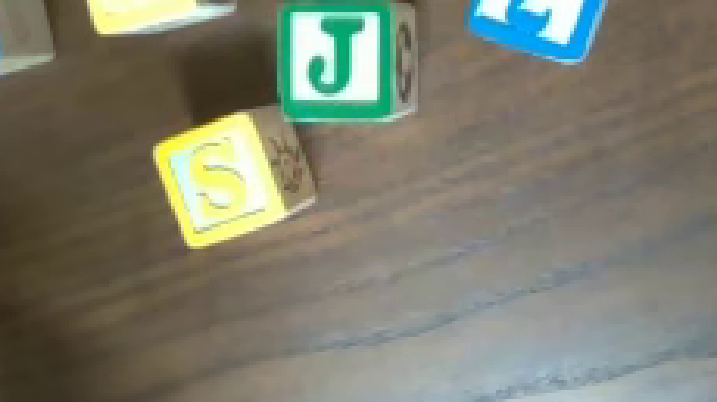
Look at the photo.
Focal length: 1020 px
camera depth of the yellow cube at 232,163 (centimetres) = 26.5
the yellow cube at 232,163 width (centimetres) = 3.8
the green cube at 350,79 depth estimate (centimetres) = 25.5
